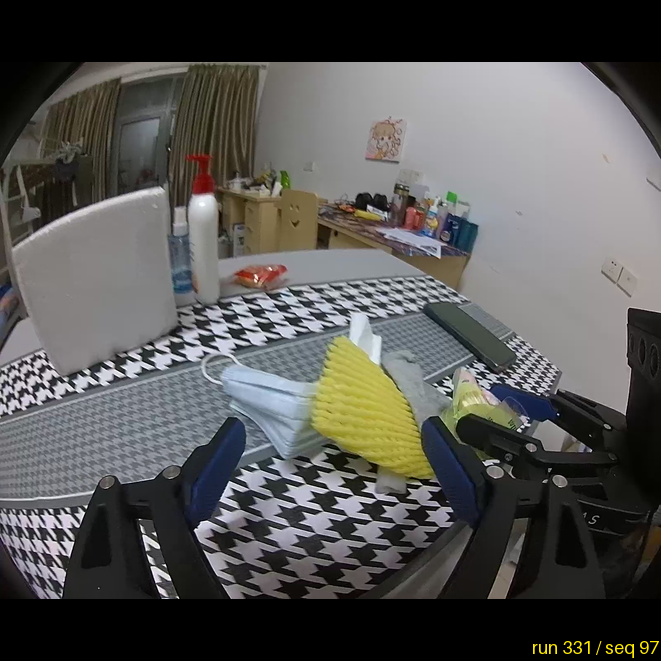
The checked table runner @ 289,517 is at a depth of 134 millimeters.
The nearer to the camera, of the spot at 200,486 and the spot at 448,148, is the spot at 200,486.
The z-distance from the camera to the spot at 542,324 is 803 millimeters.
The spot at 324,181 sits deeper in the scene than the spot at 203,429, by 1539 millimeters.
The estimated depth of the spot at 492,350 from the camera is 308 millimeters.
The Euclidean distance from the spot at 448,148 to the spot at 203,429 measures 1440 millimeters.
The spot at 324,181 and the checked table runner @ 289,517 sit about 2139 millimeters from each other.
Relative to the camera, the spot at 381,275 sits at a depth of 484 millimeters.
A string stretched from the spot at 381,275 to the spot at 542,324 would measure 852 millimeters.
